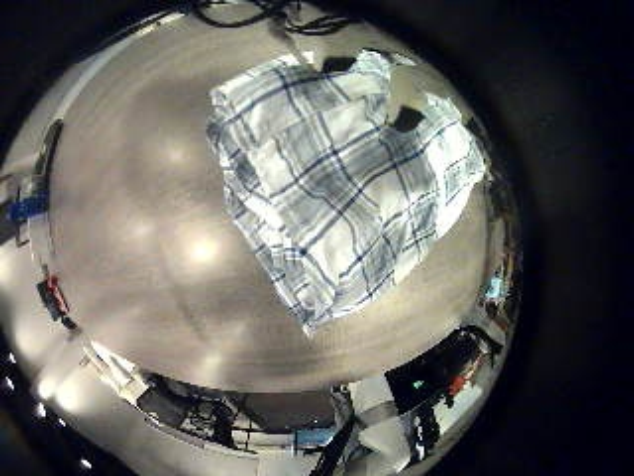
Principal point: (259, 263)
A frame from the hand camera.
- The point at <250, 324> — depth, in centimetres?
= 15.8
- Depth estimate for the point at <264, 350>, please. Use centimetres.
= 17.1
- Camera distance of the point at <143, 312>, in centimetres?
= 18.5
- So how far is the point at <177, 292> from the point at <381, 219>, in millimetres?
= 211
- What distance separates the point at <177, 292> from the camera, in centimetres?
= 15.9
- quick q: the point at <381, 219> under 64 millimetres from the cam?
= no
